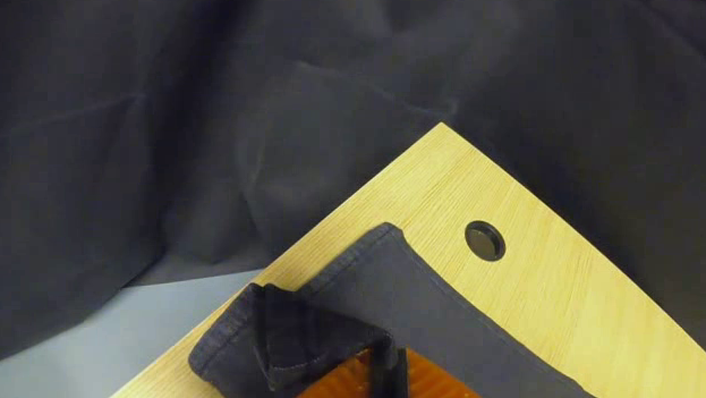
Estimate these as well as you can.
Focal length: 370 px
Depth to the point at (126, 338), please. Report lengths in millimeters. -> The depth is 800 millimeters.
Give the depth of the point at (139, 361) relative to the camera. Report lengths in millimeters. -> Approximately 787 millimeters.
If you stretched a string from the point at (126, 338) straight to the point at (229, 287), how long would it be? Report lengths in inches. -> 14.6 inches or so.
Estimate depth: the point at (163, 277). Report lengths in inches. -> About 35.2 inches from the camera.
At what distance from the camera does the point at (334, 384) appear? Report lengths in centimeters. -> Estimated at 10.7 centimeters.
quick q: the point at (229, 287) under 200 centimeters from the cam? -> yes
